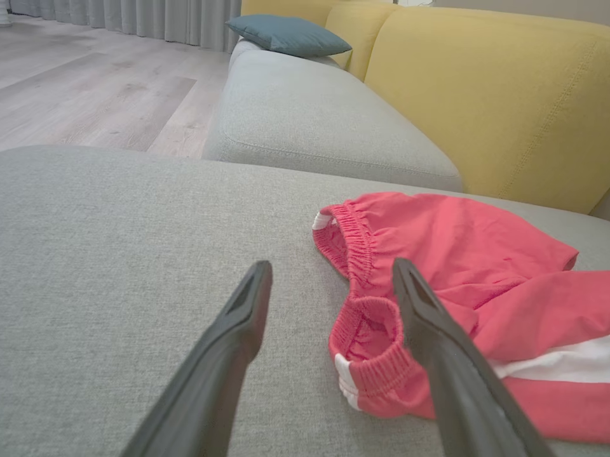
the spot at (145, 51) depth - 260.7cm
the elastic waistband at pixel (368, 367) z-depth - 14.2cm
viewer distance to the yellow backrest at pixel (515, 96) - 61.8cm
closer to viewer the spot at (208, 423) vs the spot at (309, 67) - The spot at (208, 423)
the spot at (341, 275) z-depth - 25.3cm
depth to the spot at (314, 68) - 124.8cm
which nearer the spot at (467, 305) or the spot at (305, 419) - The spot at (305, 419)
